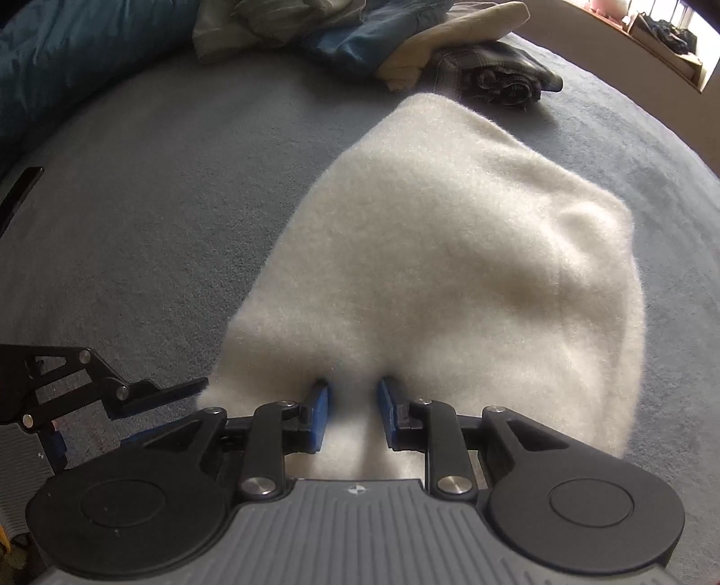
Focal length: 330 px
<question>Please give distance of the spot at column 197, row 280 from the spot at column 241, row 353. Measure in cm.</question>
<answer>Somewhere around 10.8 centimetres.</answer>
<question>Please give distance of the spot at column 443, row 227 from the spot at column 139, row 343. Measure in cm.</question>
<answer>Somewhere around 20.4 centimetres.</answer>
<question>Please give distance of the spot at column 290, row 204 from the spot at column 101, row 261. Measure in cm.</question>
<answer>Somewhere around 17.3 centimetres.</answer>
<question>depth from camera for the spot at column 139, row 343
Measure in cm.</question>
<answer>That's 19.4 centimetres.</answer>
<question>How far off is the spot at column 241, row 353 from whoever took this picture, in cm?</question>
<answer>About 13.7 centimetres from the camera.</answer>
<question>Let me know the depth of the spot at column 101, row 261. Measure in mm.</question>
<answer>Close to 224 millimetres.</answer>
